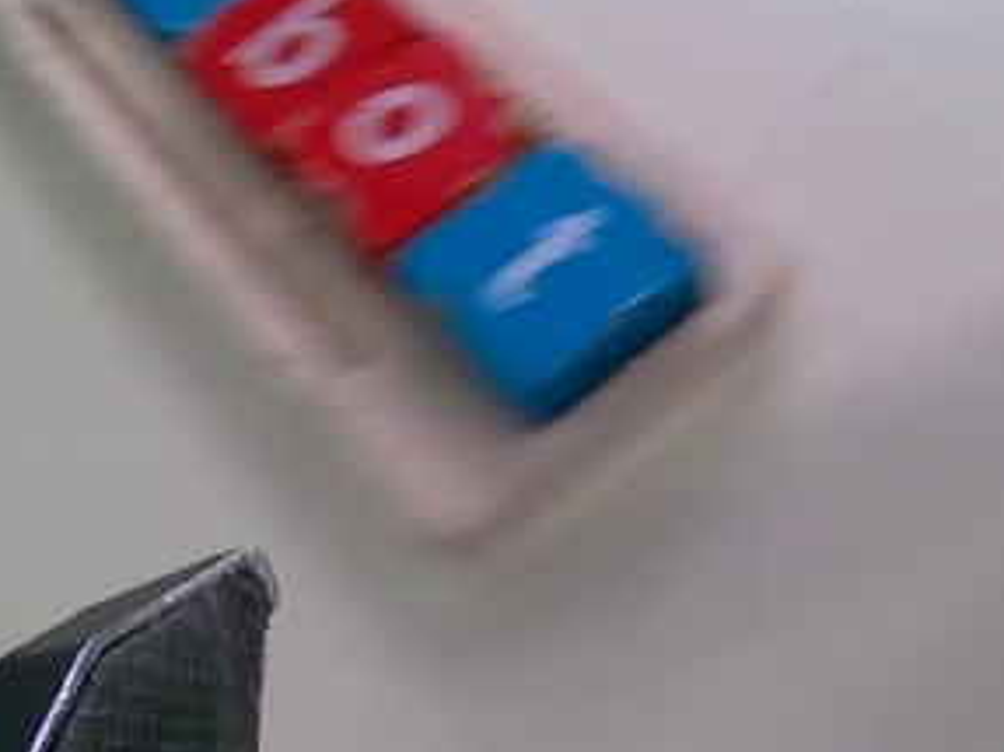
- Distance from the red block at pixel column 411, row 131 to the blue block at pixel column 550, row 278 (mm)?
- approx. 31 millimetres
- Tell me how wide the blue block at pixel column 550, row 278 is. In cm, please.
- approx. 3.0 centimetres
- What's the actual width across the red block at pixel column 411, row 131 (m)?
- approx. 0.027 metres
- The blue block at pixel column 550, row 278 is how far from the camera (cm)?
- approx. 17.2 centimetres
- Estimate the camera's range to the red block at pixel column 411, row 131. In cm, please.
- approx. 18.4 centimetres
